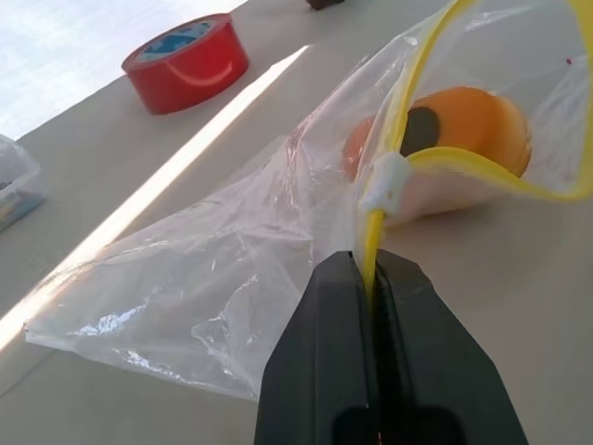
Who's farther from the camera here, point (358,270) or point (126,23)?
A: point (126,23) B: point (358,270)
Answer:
A: point (126,23)
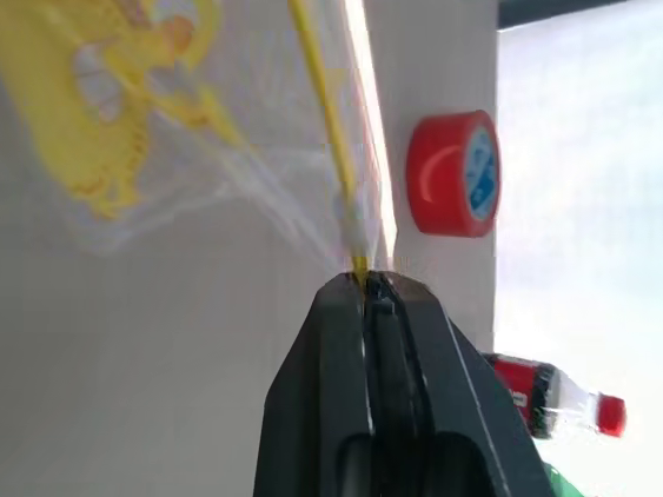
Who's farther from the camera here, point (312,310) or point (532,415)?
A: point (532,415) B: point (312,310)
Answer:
A: point (532,415)
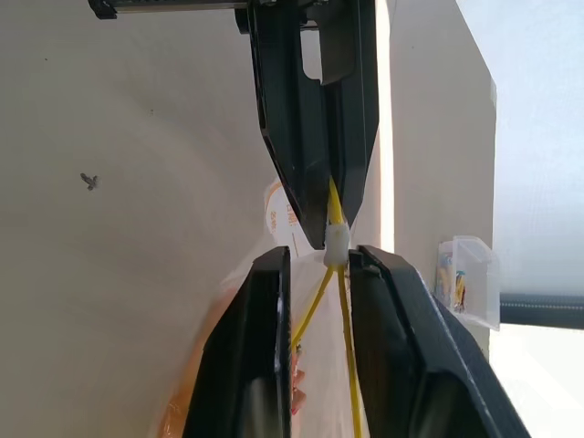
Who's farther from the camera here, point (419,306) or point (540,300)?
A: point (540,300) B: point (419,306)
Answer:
A: point (540,300)
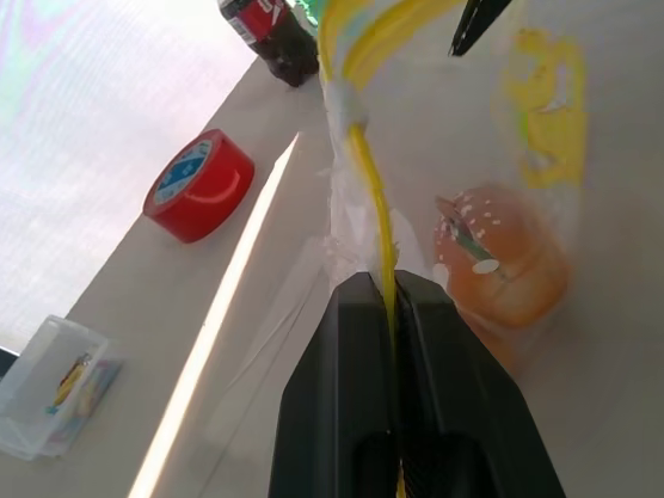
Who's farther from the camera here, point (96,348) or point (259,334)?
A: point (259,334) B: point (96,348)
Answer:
B: point (96,348)
